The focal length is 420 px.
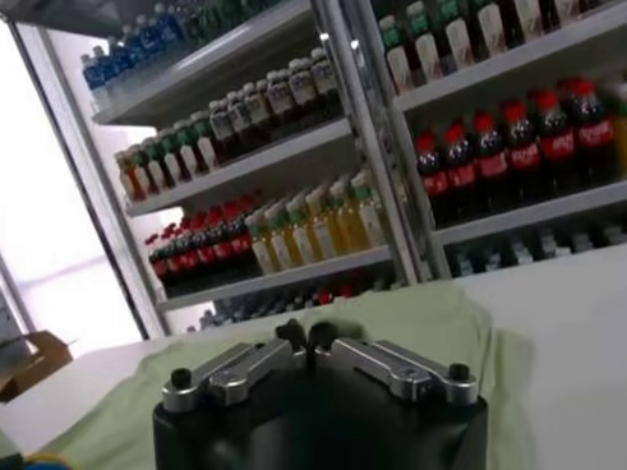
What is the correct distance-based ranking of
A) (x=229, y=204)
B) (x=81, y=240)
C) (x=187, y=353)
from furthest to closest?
(x=81, y=240)
(x=229, y=204)
(x=187, y=353)

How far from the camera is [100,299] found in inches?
100.38

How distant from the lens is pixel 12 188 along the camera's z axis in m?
2.553

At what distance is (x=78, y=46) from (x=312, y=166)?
5.129 ft

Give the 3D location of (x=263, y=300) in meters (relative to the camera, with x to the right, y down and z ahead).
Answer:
(-0.188, 0.246, 1.578)

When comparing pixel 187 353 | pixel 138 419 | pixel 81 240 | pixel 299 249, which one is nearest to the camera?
pixel 138 419

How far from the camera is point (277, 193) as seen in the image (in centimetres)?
158.6

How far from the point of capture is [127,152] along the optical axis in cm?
144.9

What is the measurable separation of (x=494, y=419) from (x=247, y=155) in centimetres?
108.4

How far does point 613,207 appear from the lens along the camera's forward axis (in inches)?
45.17

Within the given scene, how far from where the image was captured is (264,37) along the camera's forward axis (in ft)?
3.999

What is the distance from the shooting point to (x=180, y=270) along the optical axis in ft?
4.744

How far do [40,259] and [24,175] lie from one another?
0.543 meters

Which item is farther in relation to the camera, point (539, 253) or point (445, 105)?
point (445, 105)

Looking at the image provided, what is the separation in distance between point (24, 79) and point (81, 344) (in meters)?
1.647

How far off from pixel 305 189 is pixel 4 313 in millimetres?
2731

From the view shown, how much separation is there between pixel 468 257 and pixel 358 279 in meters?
0.332

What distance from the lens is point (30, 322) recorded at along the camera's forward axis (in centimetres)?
284.2

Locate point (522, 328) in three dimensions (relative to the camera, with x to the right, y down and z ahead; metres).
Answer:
(0.208, 0.093, 0.428)

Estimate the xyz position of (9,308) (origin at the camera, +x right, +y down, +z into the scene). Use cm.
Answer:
(-215.0, 51.8, 287.4)

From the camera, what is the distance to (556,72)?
3.985 feet

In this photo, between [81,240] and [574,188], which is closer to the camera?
[574,188]

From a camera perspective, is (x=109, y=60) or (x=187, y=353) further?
(x=109, y=60)
